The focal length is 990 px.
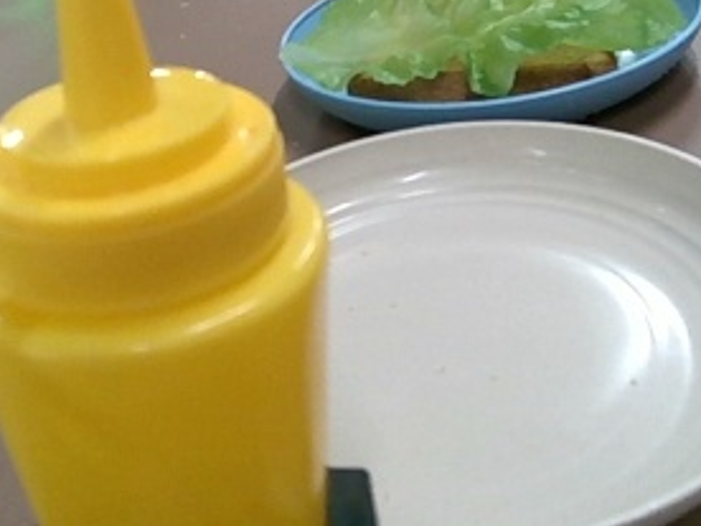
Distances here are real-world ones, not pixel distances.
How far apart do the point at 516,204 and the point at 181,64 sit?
0.860ft

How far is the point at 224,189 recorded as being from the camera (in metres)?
0.095

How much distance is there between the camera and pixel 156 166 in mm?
94

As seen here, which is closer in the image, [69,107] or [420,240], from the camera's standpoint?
[69,107]

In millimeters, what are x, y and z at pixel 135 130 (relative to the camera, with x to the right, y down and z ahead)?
(-22, -13, 97)

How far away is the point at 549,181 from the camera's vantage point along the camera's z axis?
0.352m

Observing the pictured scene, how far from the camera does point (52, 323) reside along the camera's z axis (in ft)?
0.313

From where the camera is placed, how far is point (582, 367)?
28.5cm

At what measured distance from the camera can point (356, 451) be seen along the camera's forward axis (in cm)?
27.3

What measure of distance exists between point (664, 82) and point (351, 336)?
0.206 metres

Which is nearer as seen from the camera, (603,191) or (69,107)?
(69,107)

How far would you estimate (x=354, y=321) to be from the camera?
0.318 m

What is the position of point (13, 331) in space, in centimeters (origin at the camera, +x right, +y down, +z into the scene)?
(-3.3, 0.7, 9.6)

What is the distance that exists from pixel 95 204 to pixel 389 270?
0.812 ft

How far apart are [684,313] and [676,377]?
2.7 cm

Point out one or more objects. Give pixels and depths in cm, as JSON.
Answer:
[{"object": "yellow squeeze bottle", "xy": [143, 367], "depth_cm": 9.5}]

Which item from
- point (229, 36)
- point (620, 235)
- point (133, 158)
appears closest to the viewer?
point (133, 158)

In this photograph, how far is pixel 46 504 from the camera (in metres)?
0.113
